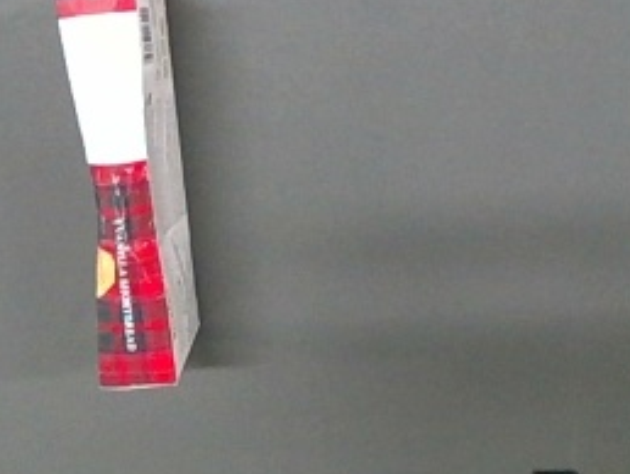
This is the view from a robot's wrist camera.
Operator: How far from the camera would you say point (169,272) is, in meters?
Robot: 0.486 m
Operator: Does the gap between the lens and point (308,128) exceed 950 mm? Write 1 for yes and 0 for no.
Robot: 0
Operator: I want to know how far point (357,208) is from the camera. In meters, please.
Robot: 0.540 m
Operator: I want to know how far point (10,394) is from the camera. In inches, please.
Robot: 22.4 in
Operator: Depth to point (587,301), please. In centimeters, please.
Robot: 55.4 cm
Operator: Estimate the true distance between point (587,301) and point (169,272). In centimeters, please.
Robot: 24.3 cm
